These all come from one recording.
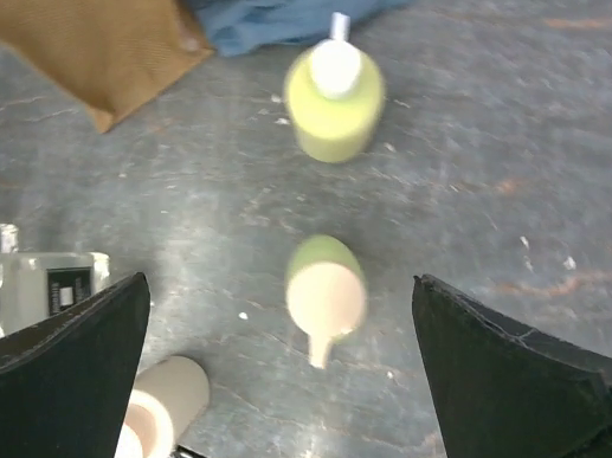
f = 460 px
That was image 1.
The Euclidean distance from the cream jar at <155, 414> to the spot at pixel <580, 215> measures 428 millimeters.
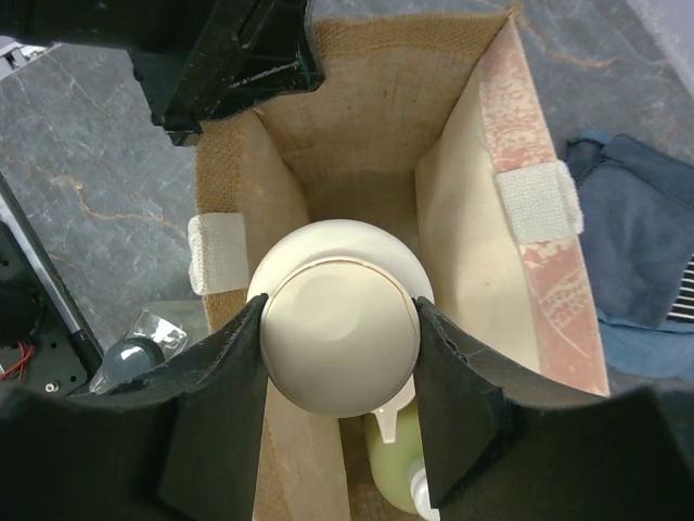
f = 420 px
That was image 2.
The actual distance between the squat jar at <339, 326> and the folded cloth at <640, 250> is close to 408 millimeters.
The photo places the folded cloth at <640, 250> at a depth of 411 millimeters.
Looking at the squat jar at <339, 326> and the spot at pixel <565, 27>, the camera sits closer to the squat jar at <339, 326>.
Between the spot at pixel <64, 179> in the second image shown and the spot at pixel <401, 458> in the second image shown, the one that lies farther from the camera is the spot at pixel <64, 179> in the second image shown.
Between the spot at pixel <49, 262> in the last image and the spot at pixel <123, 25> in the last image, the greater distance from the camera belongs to the spot at pixel <49, 262> in the last image.
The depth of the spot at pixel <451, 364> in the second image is 90 millimeters.
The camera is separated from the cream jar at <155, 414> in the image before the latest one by 343 millimeters.
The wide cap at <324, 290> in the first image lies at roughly 284 millimeters from the camera.
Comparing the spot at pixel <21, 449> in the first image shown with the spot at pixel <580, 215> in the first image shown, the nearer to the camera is the spot at pixel <21, 449> in the first image shown.
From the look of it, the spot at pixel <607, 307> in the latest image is 409 millimeters from the camera.
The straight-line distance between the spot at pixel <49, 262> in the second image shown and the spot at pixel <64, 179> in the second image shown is 90 millimeters.
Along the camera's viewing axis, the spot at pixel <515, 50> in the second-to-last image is 470 millimeters out.
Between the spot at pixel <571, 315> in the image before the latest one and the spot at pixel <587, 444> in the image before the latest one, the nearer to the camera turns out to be the spot at pixel <587, 444> in the image before the latest one.
